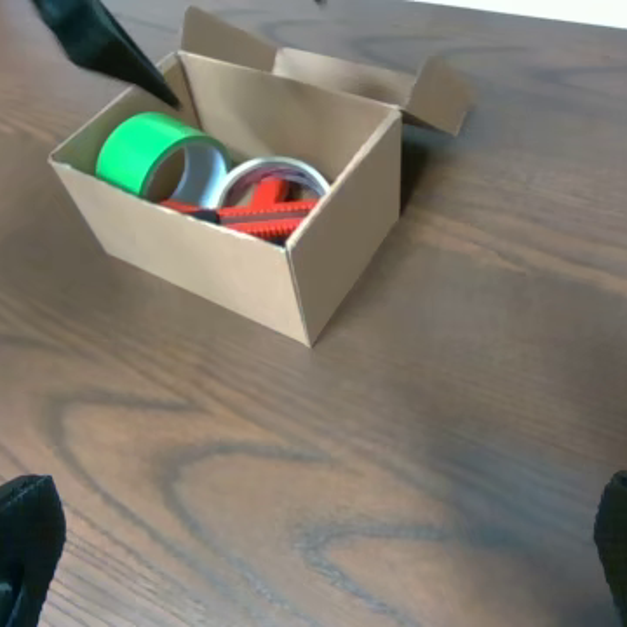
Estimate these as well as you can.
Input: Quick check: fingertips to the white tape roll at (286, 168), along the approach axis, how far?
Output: 0.338 metres
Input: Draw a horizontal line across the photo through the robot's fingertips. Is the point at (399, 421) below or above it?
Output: Above
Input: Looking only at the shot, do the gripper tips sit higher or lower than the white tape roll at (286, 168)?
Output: Lower
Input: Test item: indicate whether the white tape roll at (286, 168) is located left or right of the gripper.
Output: Left
